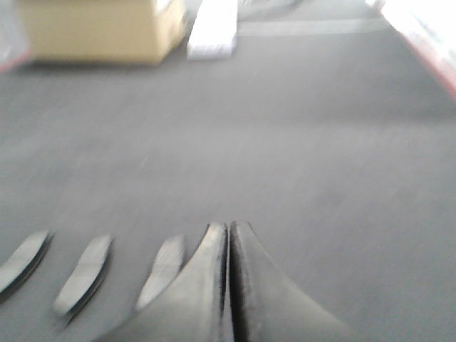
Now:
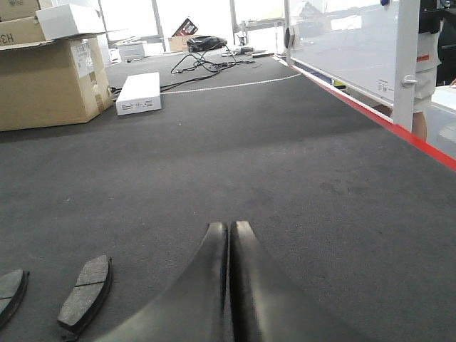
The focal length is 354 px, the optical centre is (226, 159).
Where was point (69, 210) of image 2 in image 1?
[145, 174]
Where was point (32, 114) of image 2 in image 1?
[108, 49]
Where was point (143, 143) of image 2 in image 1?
[214, 100]
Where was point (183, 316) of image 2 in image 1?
on the gripper
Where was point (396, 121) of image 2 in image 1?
out of view
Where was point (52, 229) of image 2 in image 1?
[130, 193]
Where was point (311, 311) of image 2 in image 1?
on the gripper
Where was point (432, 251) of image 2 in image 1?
out of view
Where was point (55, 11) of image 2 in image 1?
out of view
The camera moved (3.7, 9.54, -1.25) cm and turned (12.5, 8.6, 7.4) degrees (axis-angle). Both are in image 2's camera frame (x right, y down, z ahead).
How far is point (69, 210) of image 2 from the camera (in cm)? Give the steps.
In image 1: (145, 174)
Lens distortion: small
Without the rotation = (145, 174) rotated by (-12.5, -8.6, -7.4) degrees = (90, 271)
Parallax in y = 271 - 210 = 61 px
Pixels from centre = 271 - 159 = 112 px
Depth = (focal length * move down - pixels from centre * move ahead) / parallax = (354 * 9.54 - 112 * (-1.25)) / 61 = (3377.16 - (-140)) / 61 = 3517.16 / 61 = 57.7 cm
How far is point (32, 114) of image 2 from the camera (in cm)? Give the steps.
In image 1: (108, 49)
Lens distortion: small
Without the rotation = (108, 49) rotated by (-12.5, -8.6, -7.4) degrees = (43, 145)
Parallax in y = 145 - 114 = 31 px
Pixels from centre = 145 - 159 = -14 px
Depth = (focal length * move down - pixels from centre * move ahead) / parallax = (354 * 9.54 - (-14) * (-1.25)) / 31 = (3377.16 - 17.5) / 31 = 3359.66 / 31 = 108.4 cm
